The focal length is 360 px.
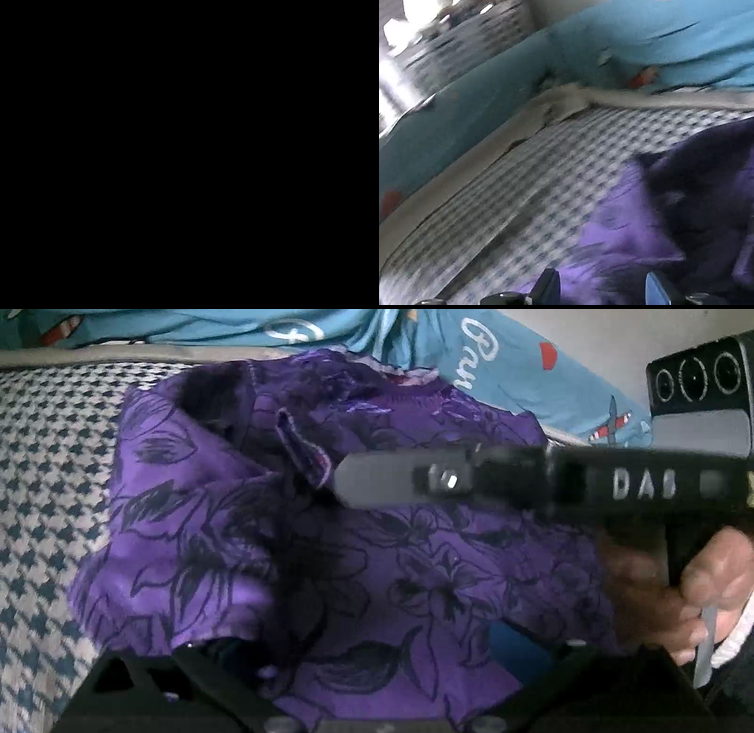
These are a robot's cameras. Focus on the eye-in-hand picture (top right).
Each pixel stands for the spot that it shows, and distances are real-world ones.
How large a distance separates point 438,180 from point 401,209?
0.288 feet

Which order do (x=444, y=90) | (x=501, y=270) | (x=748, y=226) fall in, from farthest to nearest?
1. (x=444, y=90)
2. (x=501, y=270)
3. (x=748, y=226)

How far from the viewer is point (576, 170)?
1.572 feet

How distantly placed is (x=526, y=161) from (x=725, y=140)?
33.1cm

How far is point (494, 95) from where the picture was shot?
69.7 cm

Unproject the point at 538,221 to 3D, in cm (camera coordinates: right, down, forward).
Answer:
(-3.4, 8.2, 41.9)

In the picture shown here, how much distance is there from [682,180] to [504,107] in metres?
0.479

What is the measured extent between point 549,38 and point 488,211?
1.391ft

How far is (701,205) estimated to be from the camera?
0.277 m

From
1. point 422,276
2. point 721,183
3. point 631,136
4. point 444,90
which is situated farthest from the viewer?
point 444,90

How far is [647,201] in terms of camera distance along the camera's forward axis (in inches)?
10.70

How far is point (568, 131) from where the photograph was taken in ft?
1.968

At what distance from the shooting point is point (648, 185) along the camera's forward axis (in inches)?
11.28

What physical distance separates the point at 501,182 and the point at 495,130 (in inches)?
7.20

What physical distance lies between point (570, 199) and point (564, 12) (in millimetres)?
563

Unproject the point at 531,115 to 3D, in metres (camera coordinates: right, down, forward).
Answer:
(-0.070, -0.073, 0.715)

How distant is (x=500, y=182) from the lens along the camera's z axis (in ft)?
1.804

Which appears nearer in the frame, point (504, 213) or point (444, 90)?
point (504, 213)

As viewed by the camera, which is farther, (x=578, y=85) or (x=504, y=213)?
(x=578, y=85)

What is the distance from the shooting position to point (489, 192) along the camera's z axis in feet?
1.771

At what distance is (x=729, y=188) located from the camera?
282mm

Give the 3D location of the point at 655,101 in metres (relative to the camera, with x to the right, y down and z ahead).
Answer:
(0.133, -0.079, 0.530)

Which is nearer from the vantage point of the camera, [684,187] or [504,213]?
[684,187]
